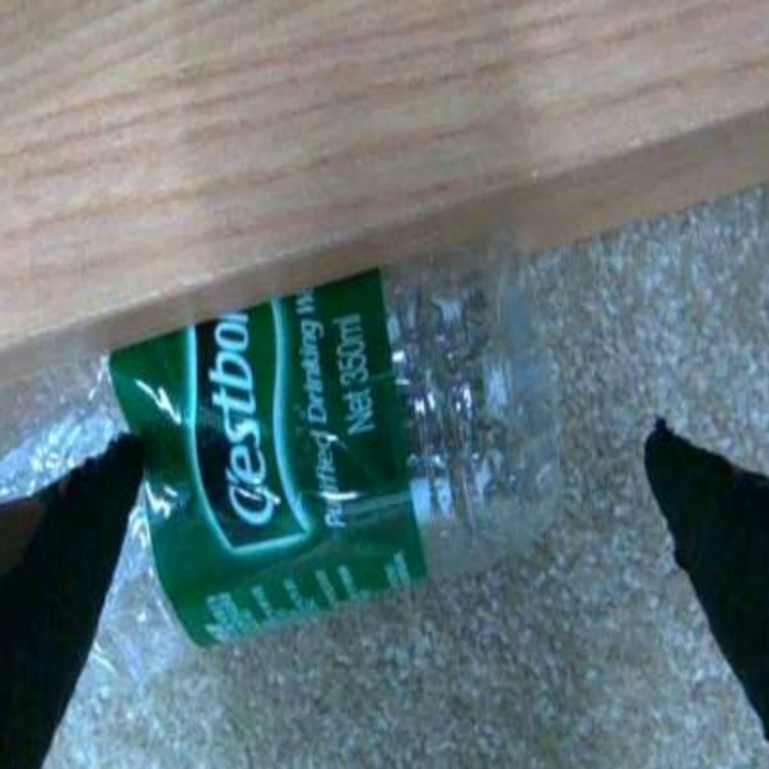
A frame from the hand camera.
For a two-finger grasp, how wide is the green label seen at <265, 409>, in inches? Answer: 2 in wide.
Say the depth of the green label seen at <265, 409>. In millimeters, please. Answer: Roughly 115 mm from the viewpoint.
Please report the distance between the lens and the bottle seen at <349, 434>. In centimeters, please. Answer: Close to 11 cm.
